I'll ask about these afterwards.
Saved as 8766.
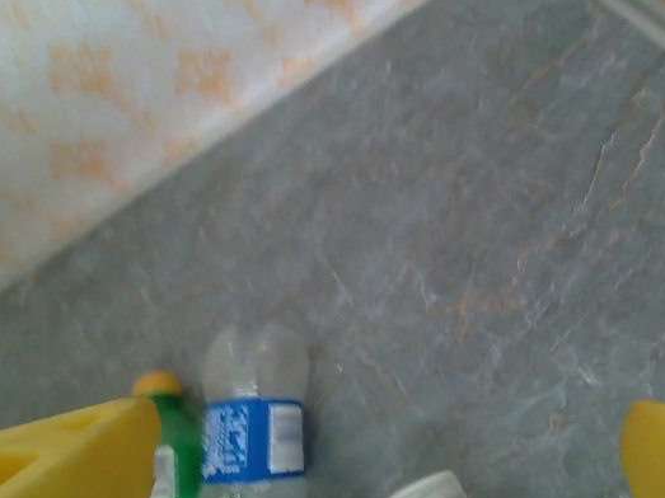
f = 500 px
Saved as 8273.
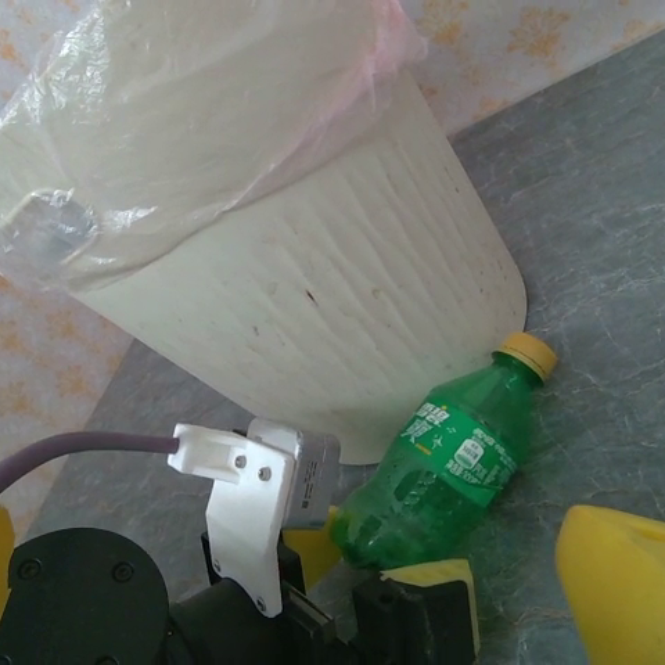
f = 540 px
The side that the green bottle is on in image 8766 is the left.
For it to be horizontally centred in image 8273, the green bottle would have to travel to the left.
